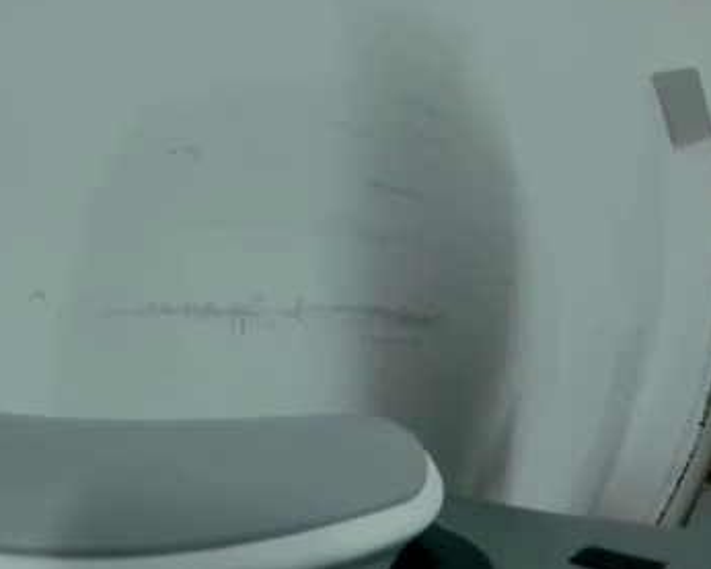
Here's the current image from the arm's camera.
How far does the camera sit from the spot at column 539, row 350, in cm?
Roughly 42.4 cm.
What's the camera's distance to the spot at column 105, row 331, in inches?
Maybe 7.0 in.
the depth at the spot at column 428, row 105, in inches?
11.6 in or so.
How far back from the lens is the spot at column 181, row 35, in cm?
It's 18.6 cm away.
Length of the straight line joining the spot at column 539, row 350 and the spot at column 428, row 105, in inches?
It's about 13.6 in.
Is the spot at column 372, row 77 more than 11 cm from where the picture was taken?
Yep.
